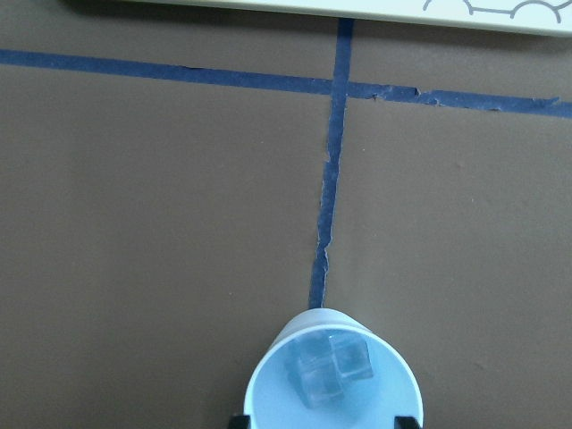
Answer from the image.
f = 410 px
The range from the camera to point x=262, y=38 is 263 mm.
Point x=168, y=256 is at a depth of 264 mm.
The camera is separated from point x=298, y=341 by 249 mm.
